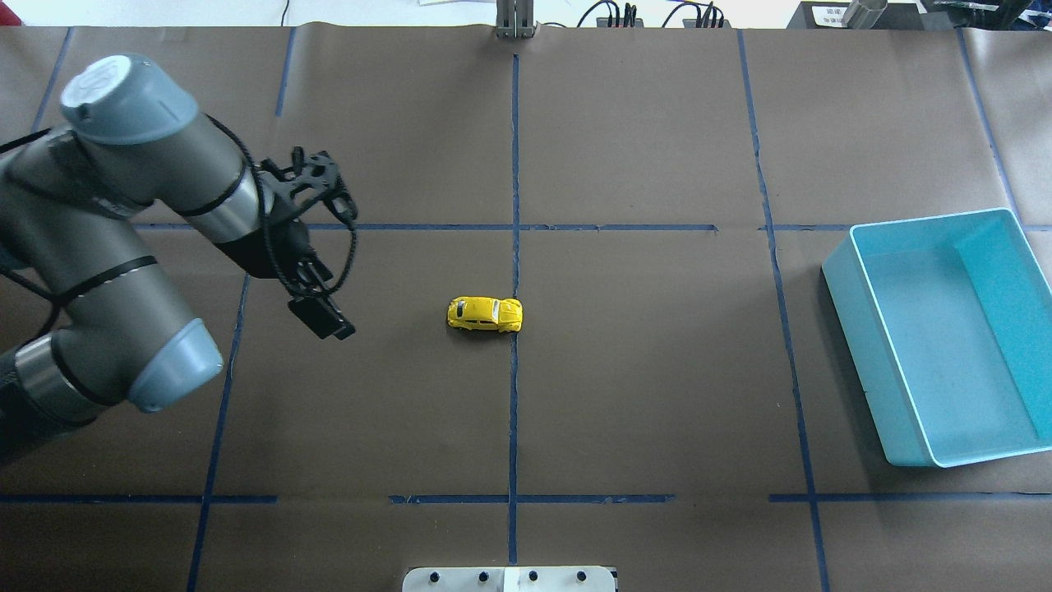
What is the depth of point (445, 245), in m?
0.89
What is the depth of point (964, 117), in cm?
97.8
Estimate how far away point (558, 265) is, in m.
0.88
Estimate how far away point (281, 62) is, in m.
1.00
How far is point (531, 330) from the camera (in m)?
0.83
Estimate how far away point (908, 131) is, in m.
0.97
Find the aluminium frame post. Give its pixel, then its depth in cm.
(514, 18), 98.9 cm
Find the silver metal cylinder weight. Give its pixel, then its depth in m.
(861, 14), 1.078 m
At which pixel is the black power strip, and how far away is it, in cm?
(711, 19), 112.6 cm
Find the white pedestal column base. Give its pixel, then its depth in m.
(461, 578), 0.708 m
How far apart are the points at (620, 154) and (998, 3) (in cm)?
90.4
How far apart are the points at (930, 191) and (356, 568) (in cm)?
102.8
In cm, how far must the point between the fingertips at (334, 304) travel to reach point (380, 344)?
15.7
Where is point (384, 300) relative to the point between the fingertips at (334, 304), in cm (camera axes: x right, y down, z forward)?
1.6, -0.3, 17.1
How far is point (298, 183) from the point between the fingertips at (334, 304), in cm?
18.3
